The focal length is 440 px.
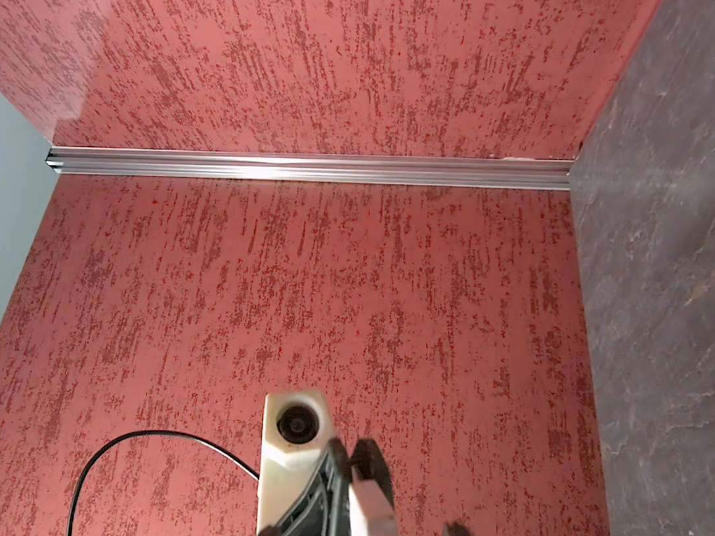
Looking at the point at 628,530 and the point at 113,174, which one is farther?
the point at 113,174

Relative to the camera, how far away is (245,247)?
29.85 inches

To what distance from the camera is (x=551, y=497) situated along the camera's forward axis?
0.57 meters

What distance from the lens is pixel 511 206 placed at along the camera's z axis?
770mm

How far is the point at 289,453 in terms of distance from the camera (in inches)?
8.14

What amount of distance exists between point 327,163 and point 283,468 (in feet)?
2.10

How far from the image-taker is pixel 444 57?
0.62m

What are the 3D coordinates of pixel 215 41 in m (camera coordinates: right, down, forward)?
(-0.192, -0.283, 0.616)

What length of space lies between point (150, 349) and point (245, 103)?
390mm

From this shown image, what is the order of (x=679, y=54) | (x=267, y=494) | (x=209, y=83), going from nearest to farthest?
(x=267, y=494)
(x=679, y=54)
(x=209, y=83)

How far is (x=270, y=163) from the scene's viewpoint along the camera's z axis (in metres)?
0.80

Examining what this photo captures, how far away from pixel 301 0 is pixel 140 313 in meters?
0.49

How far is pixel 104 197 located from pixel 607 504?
0.91 meters

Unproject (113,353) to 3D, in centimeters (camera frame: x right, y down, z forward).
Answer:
(-38.7, 12.7, 68.9)

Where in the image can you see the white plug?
[370,515]

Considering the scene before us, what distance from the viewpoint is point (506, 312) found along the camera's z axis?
0.69m

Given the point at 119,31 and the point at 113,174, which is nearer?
the point at 119,31

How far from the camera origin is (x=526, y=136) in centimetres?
72.9
